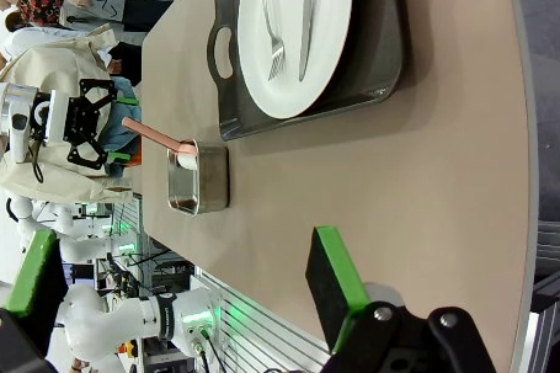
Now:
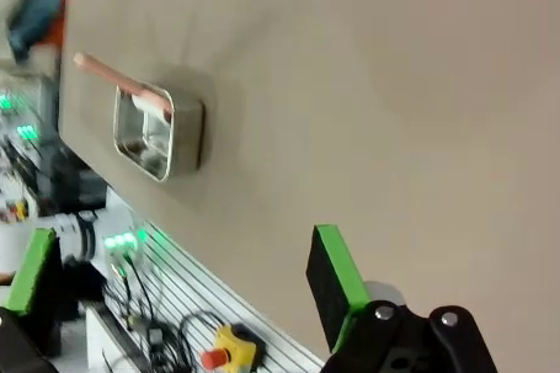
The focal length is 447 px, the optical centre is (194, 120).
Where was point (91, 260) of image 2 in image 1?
[172, 339]
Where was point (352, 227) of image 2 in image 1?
[327, 199]
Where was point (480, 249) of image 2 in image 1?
[415, 169]
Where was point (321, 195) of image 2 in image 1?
[304, 182]
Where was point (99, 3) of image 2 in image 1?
[160, 100]
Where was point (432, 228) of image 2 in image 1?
[377, 169]
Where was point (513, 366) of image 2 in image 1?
[479, 278]
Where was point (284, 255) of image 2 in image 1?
[289, 250]
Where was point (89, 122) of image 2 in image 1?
[161, 205]
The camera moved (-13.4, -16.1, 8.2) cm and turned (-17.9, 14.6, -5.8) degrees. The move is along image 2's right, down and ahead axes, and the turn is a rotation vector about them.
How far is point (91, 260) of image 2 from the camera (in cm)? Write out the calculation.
In image 1: (172, 339)
Lens distortion: too large to triangulate
Depth ~ 109.6 cm
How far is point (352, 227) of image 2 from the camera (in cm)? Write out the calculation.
In image 1: (327, 199)
Lens distortion: too large to triangulate
Depth ~ 40.8 cm
